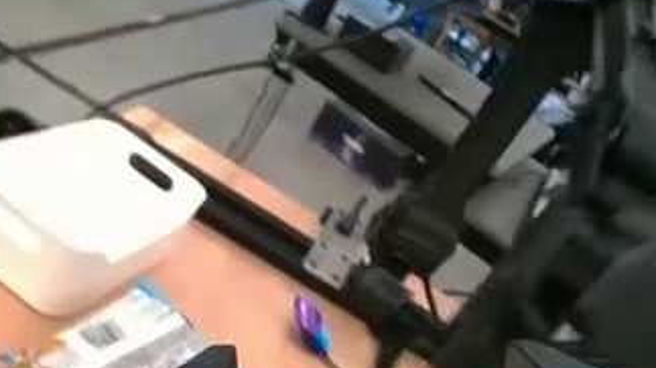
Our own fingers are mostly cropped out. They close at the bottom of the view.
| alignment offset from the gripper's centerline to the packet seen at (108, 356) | Left by 0.149 m / down by 0.172 m |
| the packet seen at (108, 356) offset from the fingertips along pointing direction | 0.308 m |
